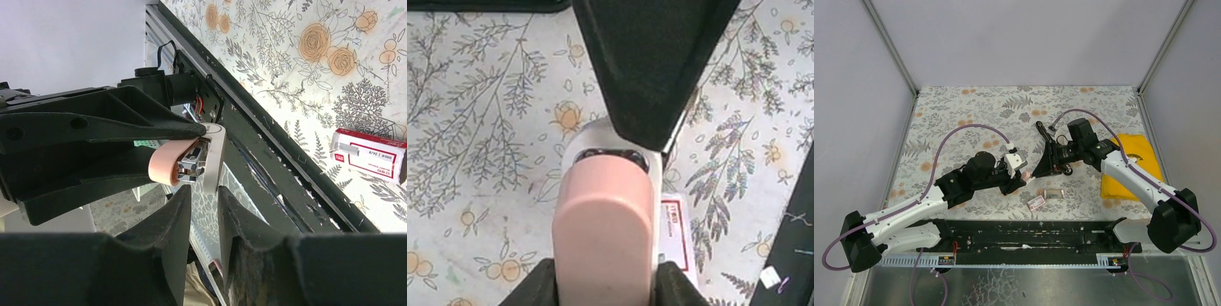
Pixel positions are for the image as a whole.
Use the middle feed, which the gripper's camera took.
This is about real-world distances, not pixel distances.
* **distance between the spot at (440, 12) and the spot at (692, 65):** 0.295 m
* **camera depth of the spot at (577, 88):** 0.362 m
* **extra depth of the spot at (804, 82) over the spot at (692, 65):** 0.246 m
* **direct distance the spot at (783, 177)–the spot at (804, 82):** 0.071 m
* **sensor-to-spot at (703, 155) distance:** 0.350 m
* **the spot at (512, 232) distance to camera:** 0.328 m
* **the spot at (440, 12) distance from viewpoint:** 0.376 m
* **range to the spot at (783, 177):** 0.347 m
